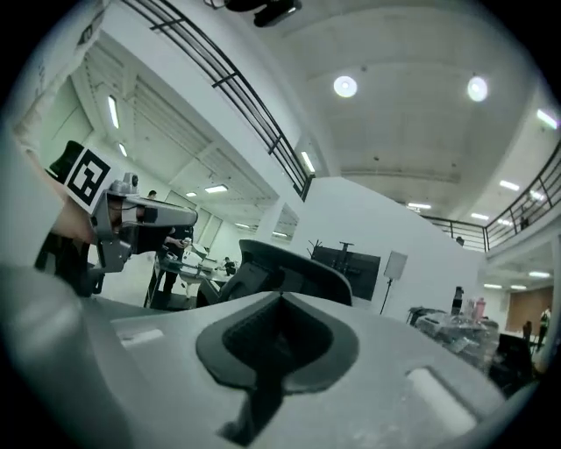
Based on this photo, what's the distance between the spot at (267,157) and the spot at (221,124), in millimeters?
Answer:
916 mm
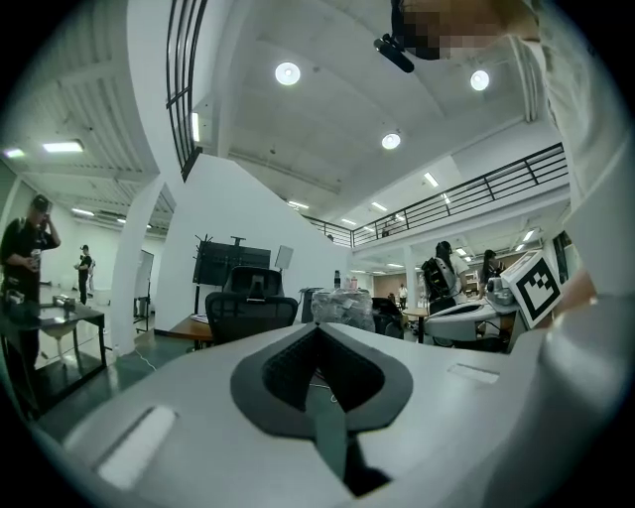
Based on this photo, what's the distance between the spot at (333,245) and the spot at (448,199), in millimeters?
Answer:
3895 mm
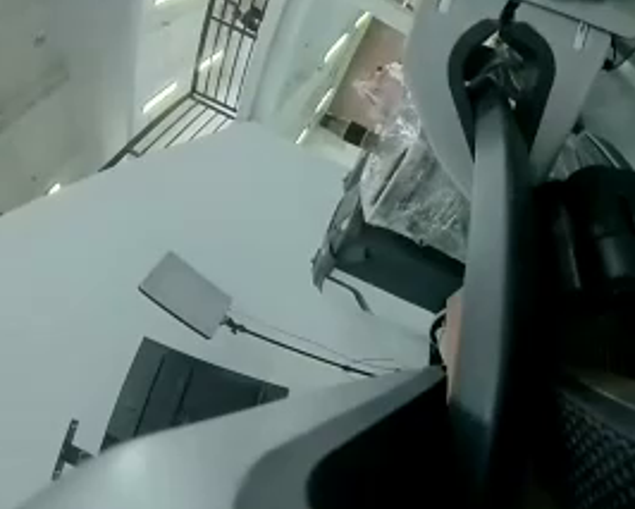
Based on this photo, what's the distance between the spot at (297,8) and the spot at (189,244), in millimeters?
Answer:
3225 mm
